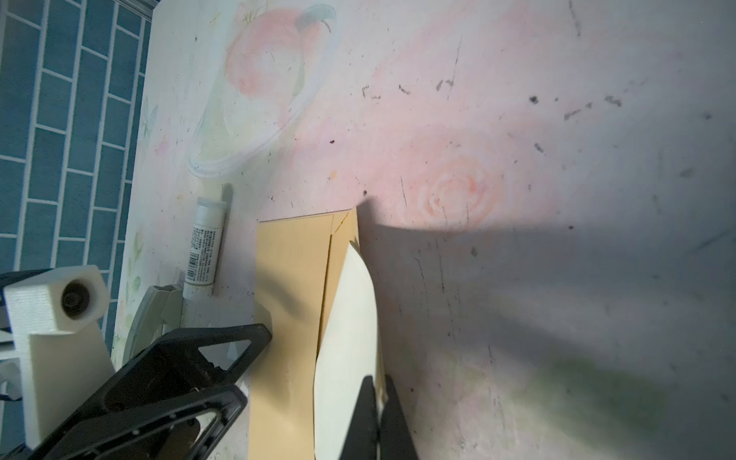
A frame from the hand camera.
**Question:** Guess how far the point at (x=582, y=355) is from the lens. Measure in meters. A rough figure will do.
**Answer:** approx. 0.10 m

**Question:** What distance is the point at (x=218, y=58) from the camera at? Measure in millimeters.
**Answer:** approx. 312 mm

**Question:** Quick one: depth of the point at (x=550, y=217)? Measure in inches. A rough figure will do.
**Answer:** approx. 4 in

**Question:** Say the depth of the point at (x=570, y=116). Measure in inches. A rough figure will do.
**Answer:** approx. 4 in

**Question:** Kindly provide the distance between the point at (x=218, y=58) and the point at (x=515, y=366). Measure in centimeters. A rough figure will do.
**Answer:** approx. 41 cm

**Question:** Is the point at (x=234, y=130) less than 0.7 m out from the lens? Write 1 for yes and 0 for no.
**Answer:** 1

